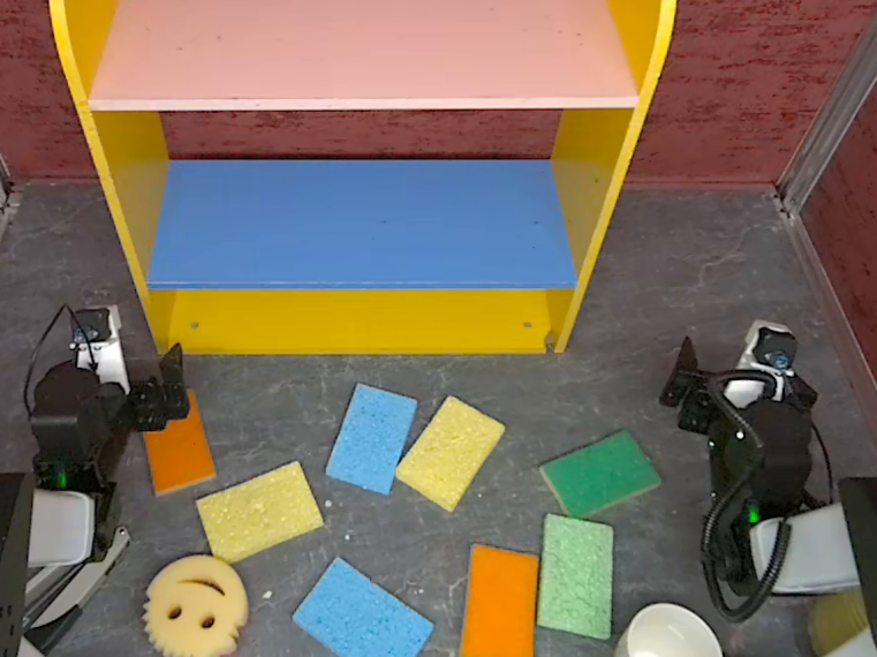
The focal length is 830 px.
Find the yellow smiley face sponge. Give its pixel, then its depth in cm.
(201, 595), 82.7 cm
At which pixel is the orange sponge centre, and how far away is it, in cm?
(500, 597), 85.0 cm
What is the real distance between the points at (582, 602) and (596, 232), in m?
0.377
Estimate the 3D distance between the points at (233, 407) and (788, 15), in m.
0.850
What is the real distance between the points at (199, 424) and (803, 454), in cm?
62.9
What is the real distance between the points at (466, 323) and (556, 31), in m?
0.406
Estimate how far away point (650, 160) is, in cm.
124.3
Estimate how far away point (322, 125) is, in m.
1.184
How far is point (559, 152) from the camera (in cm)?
106.3
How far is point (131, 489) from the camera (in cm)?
92.8
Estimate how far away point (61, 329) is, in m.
1.074
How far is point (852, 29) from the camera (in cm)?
107.0
